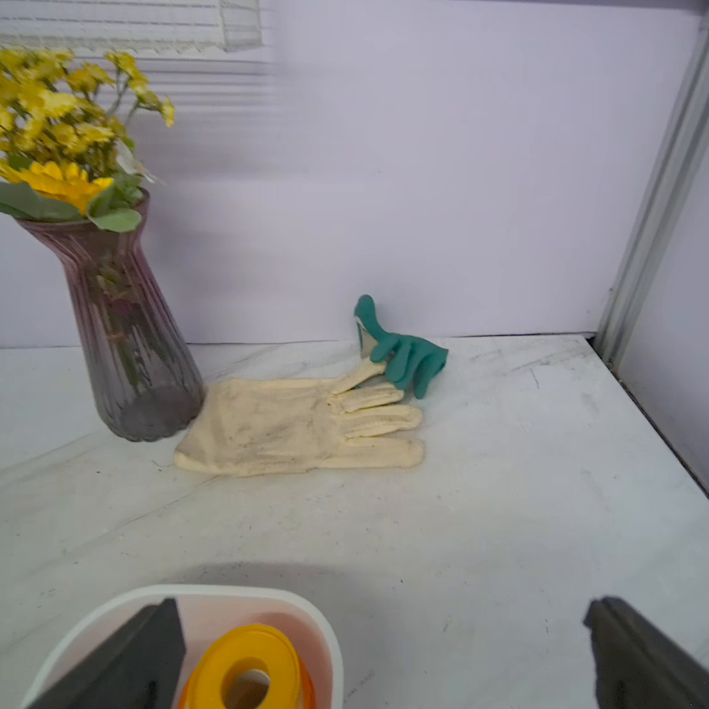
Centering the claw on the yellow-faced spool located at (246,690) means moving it 7.4 cm left and 16.6 cm down.
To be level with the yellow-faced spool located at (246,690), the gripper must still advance 8.1 cm.
